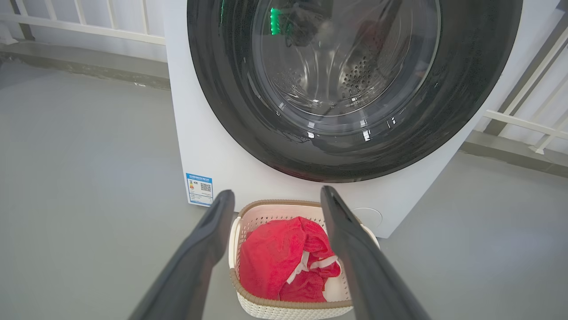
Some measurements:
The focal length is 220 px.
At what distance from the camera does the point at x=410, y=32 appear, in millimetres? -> Around 324 mm.
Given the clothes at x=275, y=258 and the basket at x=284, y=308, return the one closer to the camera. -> The basket.
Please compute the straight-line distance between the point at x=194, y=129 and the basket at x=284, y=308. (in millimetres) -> Around 344 mm.
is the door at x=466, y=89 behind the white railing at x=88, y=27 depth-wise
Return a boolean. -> False
